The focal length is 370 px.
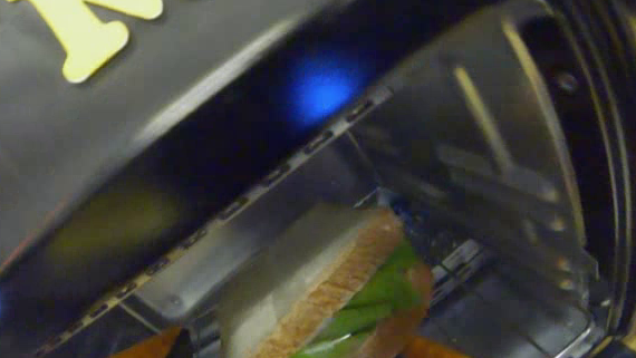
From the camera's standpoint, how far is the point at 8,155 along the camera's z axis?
0.39 m

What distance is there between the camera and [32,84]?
0.40 metres

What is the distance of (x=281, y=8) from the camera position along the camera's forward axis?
47.6 centimetres

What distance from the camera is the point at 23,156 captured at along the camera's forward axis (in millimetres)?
396

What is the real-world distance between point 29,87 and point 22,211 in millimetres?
216

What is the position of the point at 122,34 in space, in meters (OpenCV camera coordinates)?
(-0.279, -0.248, 0.430)

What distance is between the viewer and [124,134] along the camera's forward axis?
452 mm

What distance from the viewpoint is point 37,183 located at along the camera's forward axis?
1.331ft

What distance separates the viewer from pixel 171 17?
44.6 centimetres

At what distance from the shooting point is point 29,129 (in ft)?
1.31

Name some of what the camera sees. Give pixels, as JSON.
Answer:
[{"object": "oven", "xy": [559, 117]}]

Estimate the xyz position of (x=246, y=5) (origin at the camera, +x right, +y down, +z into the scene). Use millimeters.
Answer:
(-97, -292, 464)

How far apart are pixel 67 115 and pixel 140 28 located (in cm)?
18.1

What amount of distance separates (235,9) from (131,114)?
9.14 inches

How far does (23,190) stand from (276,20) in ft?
1.55
